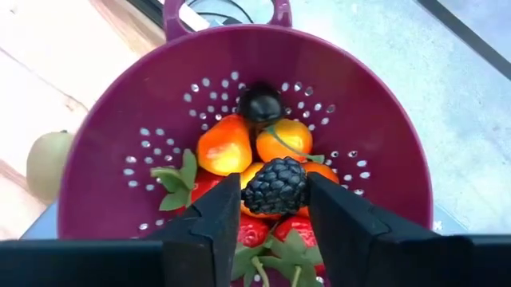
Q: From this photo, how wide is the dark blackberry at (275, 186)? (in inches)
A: Just about 0.9 in.
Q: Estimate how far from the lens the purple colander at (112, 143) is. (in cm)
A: Its depth is about 11.2 cm.
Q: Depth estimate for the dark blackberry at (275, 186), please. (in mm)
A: The depth is 99 mm.
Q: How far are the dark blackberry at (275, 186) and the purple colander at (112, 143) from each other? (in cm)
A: The distance is about 7.2 cm.
